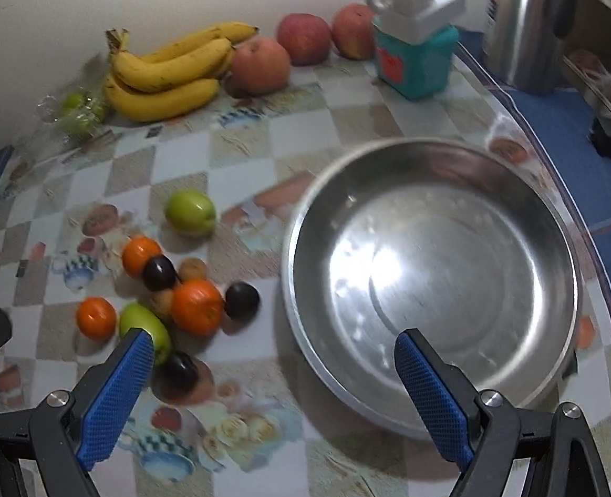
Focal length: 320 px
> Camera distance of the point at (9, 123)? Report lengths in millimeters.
418
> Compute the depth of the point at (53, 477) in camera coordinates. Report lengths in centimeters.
3.7
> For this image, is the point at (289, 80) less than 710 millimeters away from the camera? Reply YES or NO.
YES
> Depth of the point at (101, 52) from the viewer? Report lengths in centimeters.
38.2
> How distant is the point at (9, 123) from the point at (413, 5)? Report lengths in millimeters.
742
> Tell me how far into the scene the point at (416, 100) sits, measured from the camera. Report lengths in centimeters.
33.7
